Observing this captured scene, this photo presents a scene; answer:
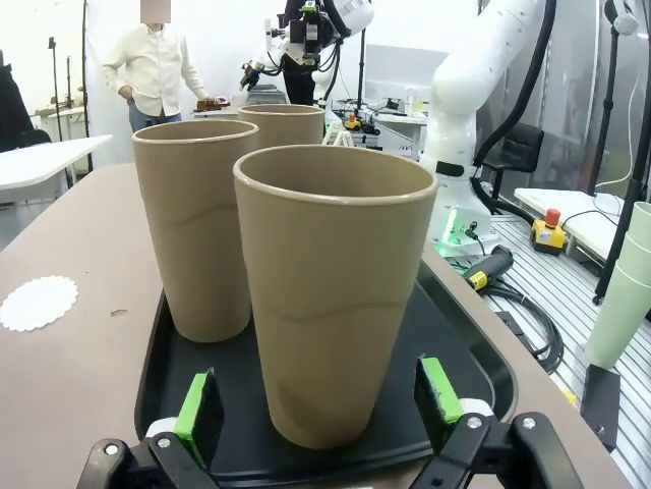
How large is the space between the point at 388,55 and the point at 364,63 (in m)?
0.182

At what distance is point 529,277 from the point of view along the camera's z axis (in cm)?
68.0

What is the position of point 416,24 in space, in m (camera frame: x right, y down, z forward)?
(0.809, -1.941, 2.732)

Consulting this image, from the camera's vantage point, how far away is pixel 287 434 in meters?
0.199

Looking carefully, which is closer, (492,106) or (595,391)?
(595,391)

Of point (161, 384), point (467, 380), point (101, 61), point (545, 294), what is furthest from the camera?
point (101, 61)

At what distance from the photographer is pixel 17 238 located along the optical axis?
41.1cm

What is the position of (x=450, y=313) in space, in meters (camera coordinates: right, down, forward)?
(0.114, 0.058, 0.316)

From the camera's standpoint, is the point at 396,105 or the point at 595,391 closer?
the point at 595,391

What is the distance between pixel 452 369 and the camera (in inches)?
10.24

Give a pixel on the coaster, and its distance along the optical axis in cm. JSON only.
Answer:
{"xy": [40, 302], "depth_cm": 29.3}

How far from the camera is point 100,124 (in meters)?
2.265

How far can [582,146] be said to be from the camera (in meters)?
2.488

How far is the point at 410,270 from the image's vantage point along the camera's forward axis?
0.479ft

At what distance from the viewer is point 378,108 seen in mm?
2387

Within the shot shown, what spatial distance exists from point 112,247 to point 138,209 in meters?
0.123

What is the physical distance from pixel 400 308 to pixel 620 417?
0.469 m

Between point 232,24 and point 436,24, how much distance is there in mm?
1758

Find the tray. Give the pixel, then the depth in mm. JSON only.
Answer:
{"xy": [458, 347], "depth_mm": 283}
